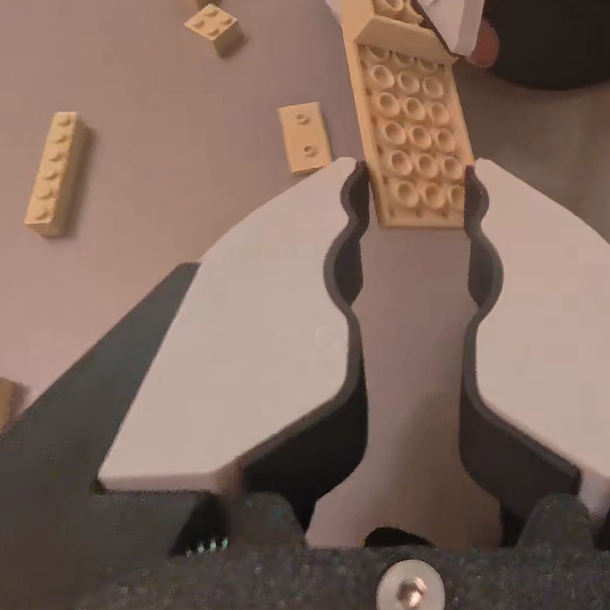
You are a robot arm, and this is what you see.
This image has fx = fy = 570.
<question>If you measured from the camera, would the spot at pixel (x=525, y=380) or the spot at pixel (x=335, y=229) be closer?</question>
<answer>I'd say the spot at pixel (x=525, y=380).</answer>
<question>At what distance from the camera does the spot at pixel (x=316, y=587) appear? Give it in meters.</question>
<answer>That's 0.055 m.</answer>
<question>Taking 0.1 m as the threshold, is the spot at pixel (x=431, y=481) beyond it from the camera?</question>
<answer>Yes</answer>
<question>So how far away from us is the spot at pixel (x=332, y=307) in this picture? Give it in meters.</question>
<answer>It's roughly 0.087 m from the lens.</answer>
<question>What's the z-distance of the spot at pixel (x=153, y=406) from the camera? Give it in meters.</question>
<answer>It's roughly 0.078 m from the lens.</answer>
